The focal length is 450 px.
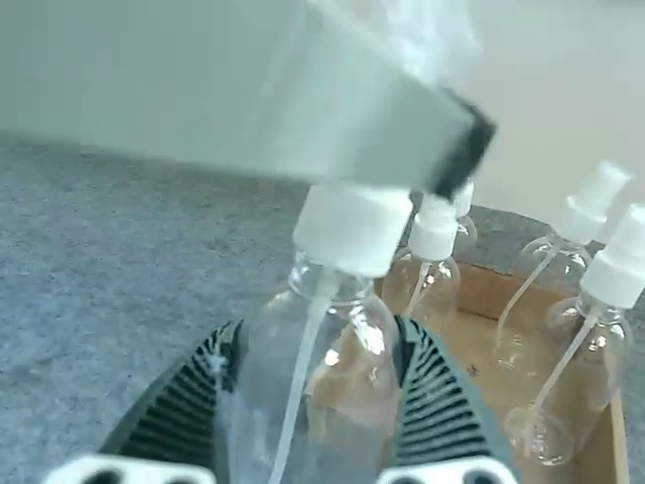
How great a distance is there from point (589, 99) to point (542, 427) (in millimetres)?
279

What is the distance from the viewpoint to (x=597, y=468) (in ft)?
0.73

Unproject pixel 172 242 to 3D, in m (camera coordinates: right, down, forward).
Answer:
(-0.144, 0.000, 0.405)

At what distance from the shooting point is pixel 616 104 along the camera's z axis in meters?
0.38

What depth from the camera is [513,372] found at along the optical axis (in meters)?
0.30

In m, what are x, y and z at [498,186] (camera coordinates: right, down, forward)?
(0.167, -0.057, 0.463)

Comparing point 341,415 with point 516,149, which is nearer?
point 341,415

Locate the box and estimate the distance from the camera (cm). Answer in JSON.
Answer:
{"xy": [484, 292], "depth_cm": 33.8}

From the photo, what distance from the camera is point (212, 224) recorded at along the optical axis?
0.43 m

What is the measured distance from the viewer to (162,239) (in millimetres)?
408

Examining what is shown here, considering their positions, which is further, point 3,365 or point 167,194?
point 167,194

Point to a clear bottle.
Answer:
[313,388]

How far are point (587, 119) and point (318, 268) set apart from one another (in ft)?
1.29

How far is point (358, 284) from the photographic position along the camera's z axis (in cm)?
9.6

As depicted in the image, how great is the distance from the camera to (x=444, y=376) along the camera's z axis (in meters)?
0.10

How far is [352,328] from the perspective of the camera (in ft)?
0.32

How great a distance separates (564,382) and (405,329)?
6.34 inches

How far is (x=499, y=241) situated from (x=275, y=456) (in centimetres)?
37.1

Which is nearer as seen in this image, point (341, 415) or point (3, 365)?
point (341, 415)
